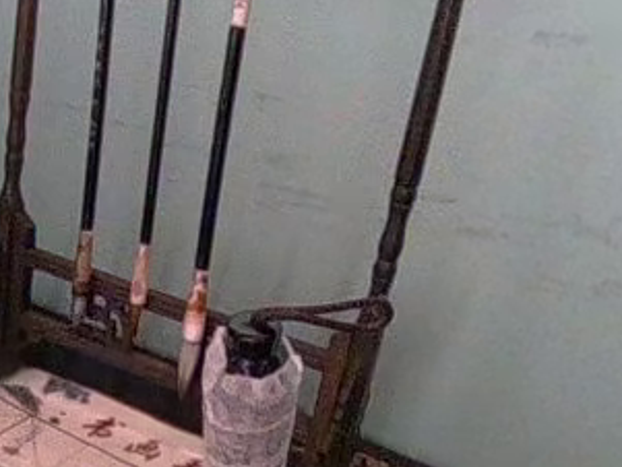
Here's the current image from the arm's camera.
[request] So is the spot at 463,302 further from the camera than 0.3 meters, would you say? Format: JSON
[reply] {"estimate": true}
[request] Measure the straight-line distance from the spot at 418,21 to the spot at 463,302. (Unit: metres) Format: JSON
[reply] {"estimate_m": 0.179}
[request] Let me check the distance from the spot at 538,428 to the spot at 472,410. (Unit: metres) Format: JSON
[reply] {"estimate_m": 0.042}
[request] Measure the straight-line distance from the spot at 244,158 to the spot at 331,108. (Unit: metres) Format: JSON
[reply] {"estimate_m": 0.075}
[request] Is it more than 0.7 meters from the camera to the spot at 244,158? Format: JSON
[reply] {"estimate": false}
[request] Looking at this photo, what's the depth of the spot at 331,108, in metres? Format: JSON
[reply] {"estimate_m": 0.552}
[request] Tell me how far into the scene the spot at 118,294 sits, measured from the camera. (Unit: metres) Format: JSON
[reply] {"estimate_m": 0.497}
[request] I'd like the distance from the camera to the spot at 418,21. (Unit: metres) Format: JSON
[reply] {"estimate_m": 0.516}
